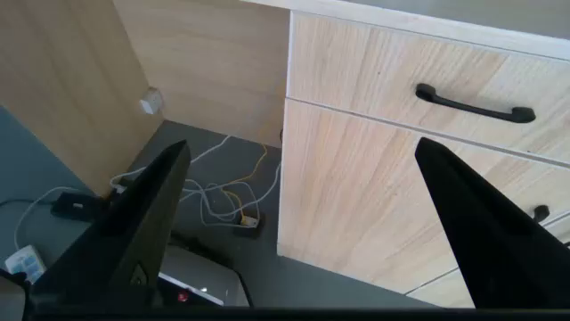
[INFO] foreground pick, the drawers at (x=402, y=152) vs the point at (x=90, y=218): the drawers at (x=402, y=152)
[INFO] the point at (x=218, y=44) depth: 100.1 centimeters
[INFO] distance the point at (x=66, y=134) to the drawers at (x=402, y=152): 104.8 centimeters
